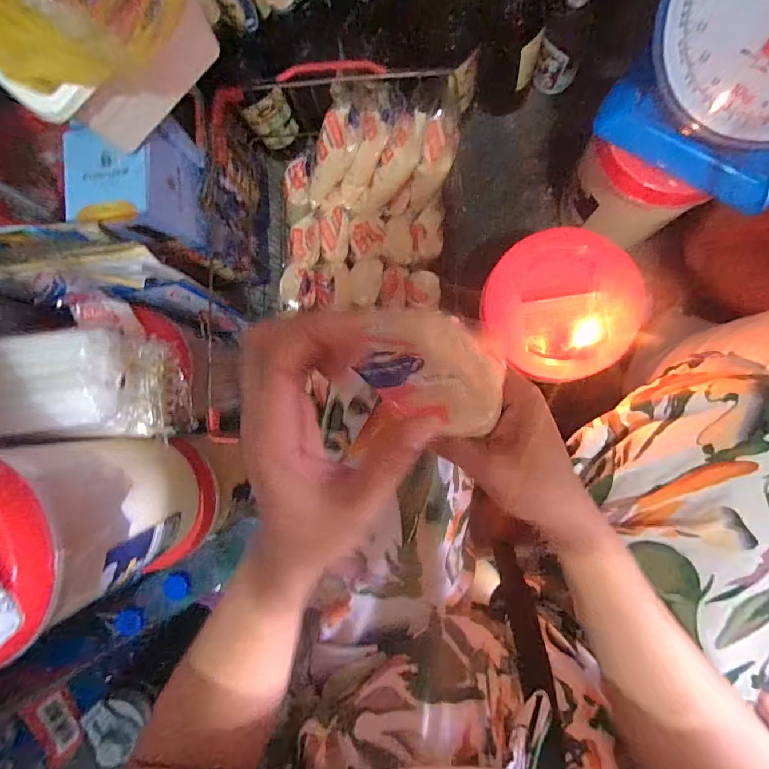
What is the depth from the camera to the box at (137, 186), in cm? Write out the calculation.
Edge pixels: (64, 184), (205, 184)
Actual size across the line of sight ≈ 16.3 cm
Apparent size = 205 - 64 = 141 px
Focal length ≈ 430 px
Distance from the camera = focal length * actual size / apparent size = 430 * 16.3 / 141 = 49.7 cm
